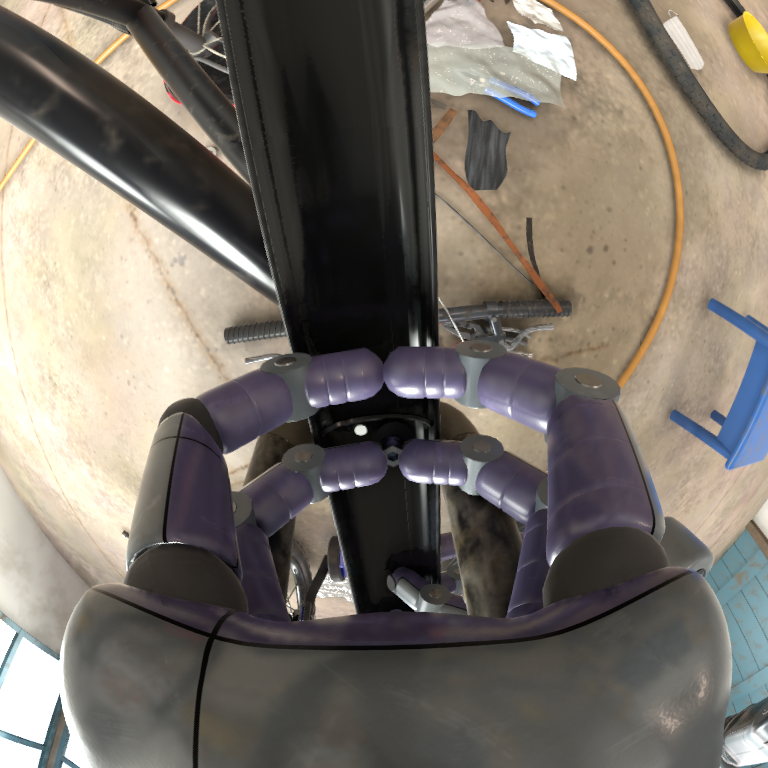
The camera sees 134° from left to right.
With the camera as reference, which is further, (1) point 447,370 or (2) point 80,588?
(2) point 80,588

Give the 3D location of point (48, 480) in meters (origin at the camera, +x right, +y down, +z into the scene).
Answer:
(-1.215, 0.350, 0.699)

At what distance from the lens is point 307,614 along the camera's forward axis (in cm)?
53.8

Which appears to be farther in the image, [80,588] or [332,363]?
[80,588]

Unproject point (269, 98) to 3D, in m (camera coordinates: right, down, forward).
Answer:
(-0.037, -0.092, 0.073)

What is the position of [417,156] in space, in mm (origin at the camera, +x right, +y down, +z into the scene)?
(11, -73, 88)

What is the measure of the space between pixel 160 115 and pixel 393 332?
0.470 feet

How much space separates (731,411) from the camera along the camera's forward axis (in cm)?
38.2

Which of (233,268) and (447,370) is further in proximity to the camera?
(233,268)

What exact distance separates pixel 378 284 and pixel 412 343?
1.13 inches

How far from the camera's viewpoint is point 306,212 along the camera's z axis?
0.105m

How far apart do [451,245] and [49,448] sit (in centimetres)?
122.1

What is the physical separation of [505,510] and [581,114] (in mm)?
564

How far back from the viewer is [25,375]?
1.667ft

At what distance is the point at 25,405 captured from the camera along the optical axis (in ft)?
1.814

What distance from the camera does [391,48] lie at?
6.3 centimetres

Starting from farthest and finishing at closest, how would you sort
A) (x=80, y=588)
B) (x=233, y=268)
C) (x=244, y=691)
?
1. (x=80, y=588)
2. (x=233, y=268)
3. (x=244, y=691)

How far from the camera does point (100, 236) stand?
1.269 ft

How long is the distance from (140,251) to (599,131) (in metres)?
0.768

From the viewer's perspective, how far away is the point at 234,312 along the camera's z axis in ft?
1.531

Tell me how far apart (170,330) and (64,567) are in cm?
196.3

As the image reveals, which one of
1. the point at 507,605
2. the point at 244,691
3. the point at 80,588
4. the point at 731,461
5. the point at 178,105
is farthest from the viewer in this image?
the point at 80,588

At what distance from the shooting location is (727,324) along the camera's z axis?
457 mm
